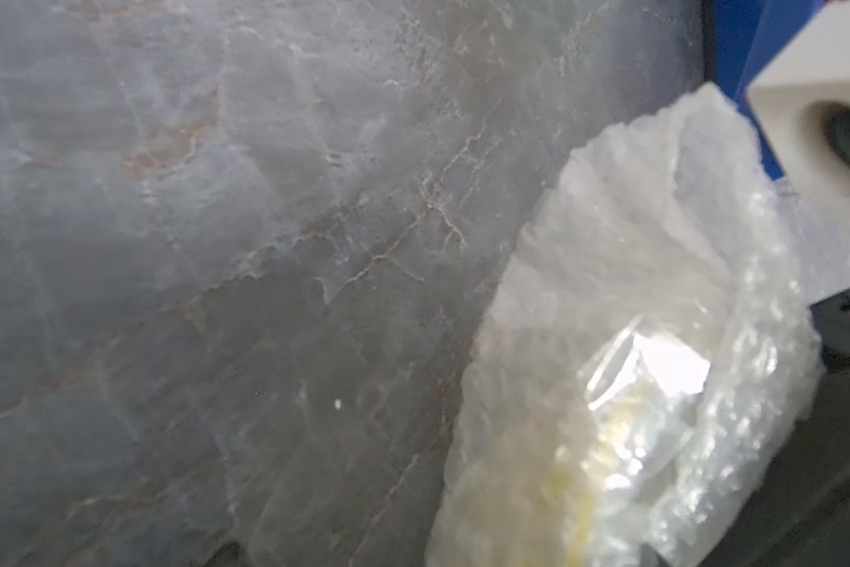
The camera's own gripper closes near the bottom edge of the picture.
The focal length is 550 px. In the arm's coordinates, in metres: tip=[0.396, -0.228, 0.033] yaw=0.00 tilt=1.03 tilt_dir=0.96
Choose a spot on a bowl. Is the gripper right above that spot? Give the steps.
Bowl: at (585, 497)
Where the gripper would land: (431, 556)
Error right in the image ≈ 0.003 m
Error up in the image ≈ 0.011 m
Image right, in the arm's axes = (cos(yaw), sin(yaw)) = (cos(0.00), sin(0.00)) = (1.000, 0.000)
Image up, in the arm's axes = (-sin(yaw), cos(yaw)) = (0.000, 1.000)
Move = error right × image right + error up × image up = 0.003 × (1.000, 0.000) + 0.011 × (0.000, 1.000) = (0.003, 0.011) m
New position = tip + move = (0.396, -0.228) + (0.003, 0.011) = (0.399, -0.217) m
Length of the move = √(0.003² + 0.011²) = 0.011 m
Lined up (within 0.02 m)? 0.011 < 0.02, so yes
